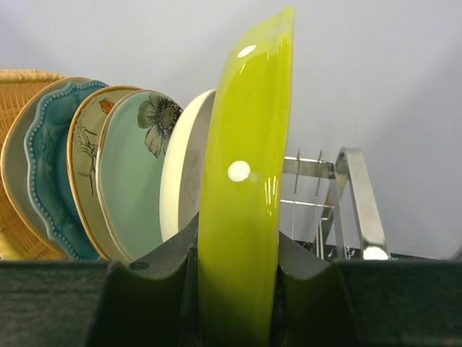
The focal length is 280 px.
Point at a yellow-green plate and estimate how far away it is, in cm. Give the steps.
Pixel: (250, 113)
Edges: (204, 172), (281, 179)
Size in the image = sqrt((281 - 204)^2 + (179 - 172)^2) = 77 px
Real size: about 2.3 cm
Distance = focal length * real size / size in the image = 280 * 2.3 / 77 = 8.4 cm
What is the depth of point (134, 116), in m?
0.28
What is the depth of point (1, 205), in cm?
23.7
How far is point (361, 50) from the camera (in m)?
0.43
